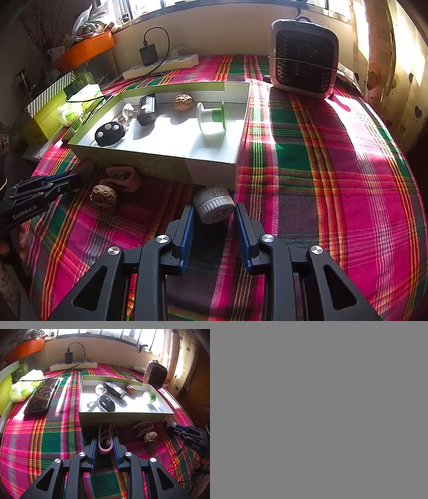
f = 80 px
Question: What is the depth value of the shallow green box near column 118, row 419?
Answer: 136mm

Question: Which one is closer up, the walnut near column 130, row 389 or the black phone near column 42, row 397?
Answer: the black phone

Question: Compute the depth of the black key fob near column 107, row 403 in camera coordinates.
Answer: 159mm

